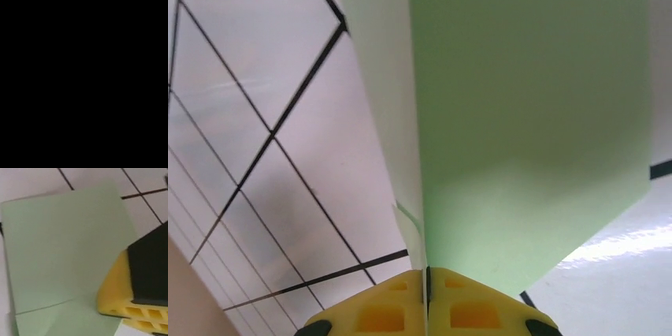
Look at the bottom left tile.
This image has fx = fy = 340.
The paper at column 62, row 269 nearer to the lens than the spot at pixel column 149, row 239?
Nope.
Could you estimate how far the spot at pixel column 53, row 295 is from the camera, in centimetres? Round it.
25 cm.
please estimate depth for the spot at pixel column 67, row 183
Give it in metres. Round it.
0.33 m.
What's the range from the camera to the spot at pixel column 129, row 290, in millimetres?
179 mm.
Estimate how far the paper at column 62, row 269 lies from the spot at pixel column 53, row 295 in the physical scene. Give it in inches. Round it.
1 in.
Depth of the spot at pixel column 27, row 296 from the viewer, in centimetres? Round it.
24 cm.
